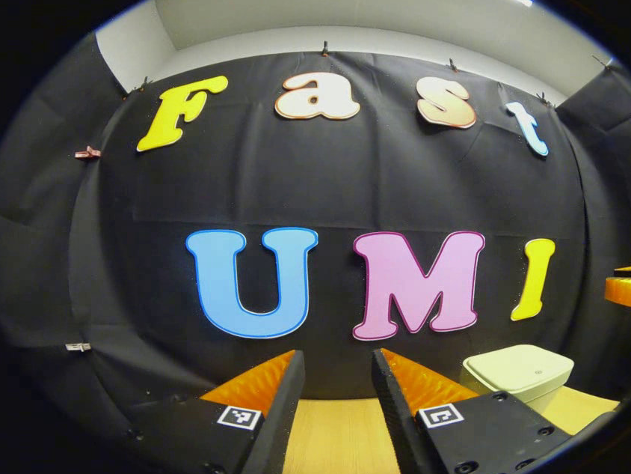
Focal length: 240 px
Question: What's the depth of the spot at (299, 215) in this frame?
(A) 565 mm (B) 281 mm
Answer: A

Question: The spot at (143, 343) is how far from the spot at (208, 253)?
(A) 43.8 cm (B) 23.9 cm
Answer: A

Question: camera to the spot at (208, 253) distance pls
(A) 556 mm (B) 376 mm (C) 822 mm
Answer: A

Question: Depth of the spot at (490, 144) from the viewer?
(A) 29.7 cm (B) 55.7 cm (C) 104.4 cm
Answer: B

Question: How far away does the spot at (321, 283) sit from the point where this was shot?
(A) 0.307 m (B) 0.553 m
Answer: B

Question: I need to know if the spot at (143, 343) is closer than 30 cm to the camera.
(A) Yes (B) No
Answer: B

